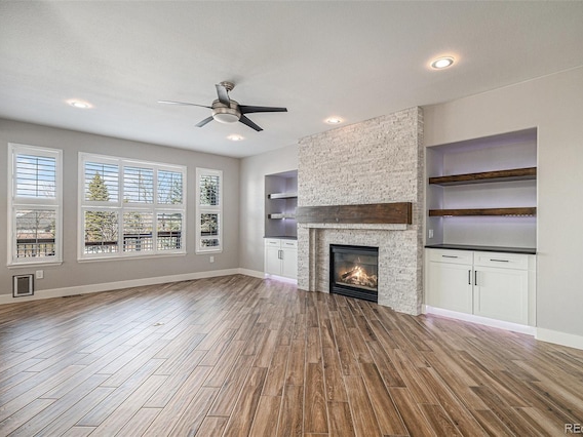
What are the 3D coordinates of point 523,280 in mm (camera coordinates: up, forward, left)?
(-729, 3426, -2731)

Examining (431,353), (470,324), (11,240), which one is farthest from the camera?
(11,240)

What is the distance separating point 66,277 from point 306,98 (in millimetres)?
5235

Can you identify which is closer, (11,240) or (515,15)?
(515,15)

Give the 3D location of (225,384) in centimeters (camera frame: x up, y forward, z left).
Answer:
(-134, 245, 53)

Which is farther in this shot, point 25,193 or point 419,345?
point 25,193

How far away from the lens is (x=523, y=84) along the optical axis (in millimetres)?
3455

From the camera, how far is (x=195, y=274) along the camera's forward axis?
23.5 ft

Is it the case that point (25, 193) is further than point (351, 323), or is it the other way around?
point (25, 193)

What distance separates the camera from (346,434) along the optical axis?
1.82 m

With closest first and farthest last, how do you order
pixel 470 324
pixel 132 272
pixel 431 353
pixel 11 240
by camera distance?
pixel 431 353 < pixel 470 324 < pixel 11 240 < pixel 132 272

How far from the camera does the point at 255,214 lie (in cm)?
757

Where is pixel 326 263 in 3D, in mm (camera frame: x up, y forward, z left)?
(-843, 5661, -679)

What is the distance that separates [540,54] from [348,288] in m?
4.02

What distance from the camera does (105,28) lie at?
8.69 feet

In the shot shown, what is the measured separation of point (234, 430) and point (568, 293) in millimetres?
3595

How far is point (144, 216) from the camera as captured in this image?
21.4 ft

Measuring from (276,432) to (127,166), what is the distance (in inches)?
237

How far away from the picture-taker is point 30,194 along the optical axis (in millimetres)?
5300

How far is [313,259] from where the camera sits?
580cm

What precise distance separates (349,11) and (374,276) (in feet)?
12.5

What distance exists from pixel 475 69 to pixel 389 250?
260 centimetres

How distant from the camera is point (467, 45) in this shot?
274 cm
